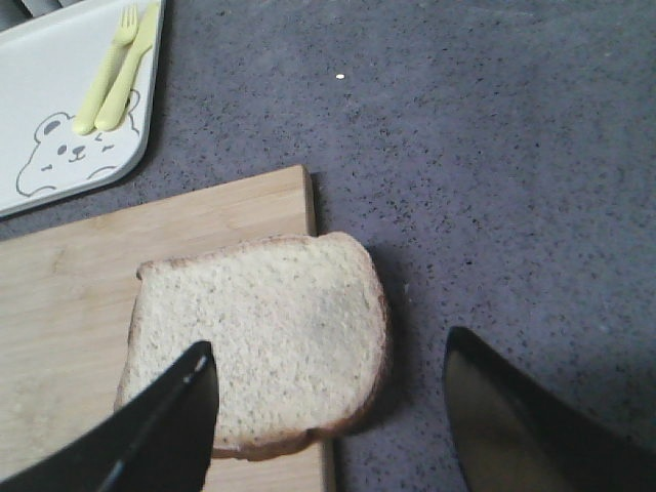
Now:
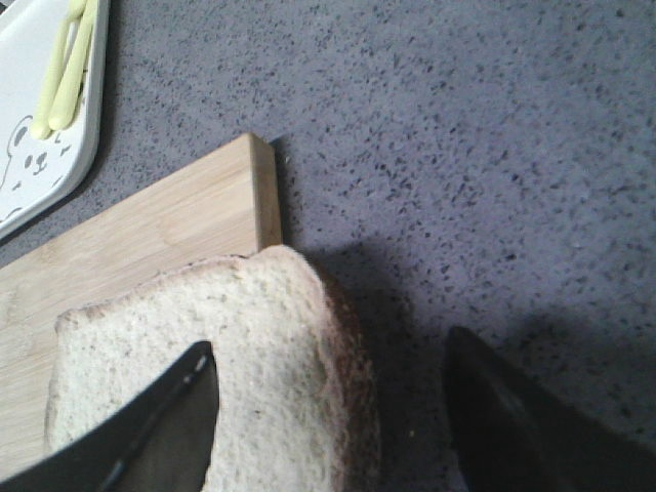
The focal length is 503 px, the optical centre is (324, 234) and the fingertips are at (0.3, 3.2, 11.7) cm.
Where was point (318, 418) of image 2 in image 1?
[365, 328]
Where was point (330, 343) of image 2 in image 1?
[375, 288]
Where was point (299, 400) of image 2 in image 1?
[352, 318]
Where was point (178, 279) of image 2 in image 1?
[259, 246]
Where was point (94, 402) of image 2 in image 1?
[181, 321]
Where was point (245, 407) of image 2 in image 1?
[313, 322]
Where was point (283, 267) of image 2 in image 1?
[342, 244]
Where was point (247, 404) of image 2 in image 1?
[314, 320]
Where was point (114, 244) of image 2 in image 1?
[176, 223]
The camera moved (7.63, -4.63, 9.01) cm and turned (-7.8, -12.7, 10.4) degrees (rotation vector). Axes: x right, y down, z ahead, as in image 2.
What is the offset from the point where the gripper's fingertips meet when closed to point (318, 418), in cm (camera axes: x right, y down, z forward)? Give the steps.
Match in image 1: (365, 328)
Lens distortion: small
Corrected for the turn = (365, 328) rotated by (7.8, 12.7, -10.4) degrees = (490, 242)
Disparity in y = 242 - 418 = -176 px
Pixels from centre = 242 - 234 = 8 px
Depth = (focal length × move down - pixels from centre × move ahead) / disparity = (503 × (-4.63) - 8 × 9.01) / (-176) = (-2328.89 - 72.08) / (-176) = -2400.97 / (-176) = 13.6 cm
Right of the camera = (x - centre x) × depth / focal length = (318 - 324) × 13.6 / 503 = -0.2 cm
Down from the camera = (y - centre y) × depth / focal length = (418 - 234) × 13.6 / 503 = 5.0 cm
Offset = (right, down, depth) - fingertips = (-0.2, 5.0, 13.6) - (0.3, 3.2, 11.7) = (-0.5, 1.8, 1.9) cm
Between the fingers? no
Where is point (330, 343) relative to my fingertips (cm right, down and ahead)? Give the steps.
Match in image 1: (375, 288)
Lens distortion: small
Corrected for the turn = (375, 288) rotated by (7.8, 12.7, -10.4) degrees = (494, 199)
Disparity in x = 494 - 330 = 164 px
Pixels from centre = 494 - 324 = 170 px
Depth = (focal length × move right - pixels from centre × move ahead) / disparity = (503 × 7.63 - 170 × 9.01) / 164 = (3837.89 - 1531.7) / 164 = 2306.19 / 164 = 14.1 cm
Right of the camera = (x - centre x) × depth / focal length = (330 - 324) × 14.1 / 503 = 0.2 cm
Down from the camera = (y - centre y) × depth / focal length = (343 - 234) × 14.1 / 503 = 3.1 cm
Offset = (right, down, depth) - fingertips = (0.2, 3.1, 14.1) - (0.3, 3.2, 11.7) = (-0.1, -0.1, 2.4) cm
Between the fingers? no
